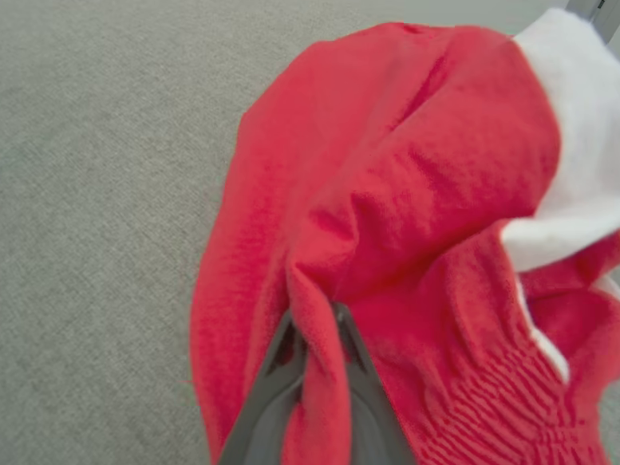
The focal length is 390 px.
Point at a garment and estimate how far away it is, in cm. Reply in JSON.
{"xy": [441, 191], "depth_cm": 9.3}
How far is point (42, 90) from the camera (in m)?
0.209
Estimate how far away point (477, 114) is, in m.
0.095
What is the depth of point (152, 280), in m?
0.145
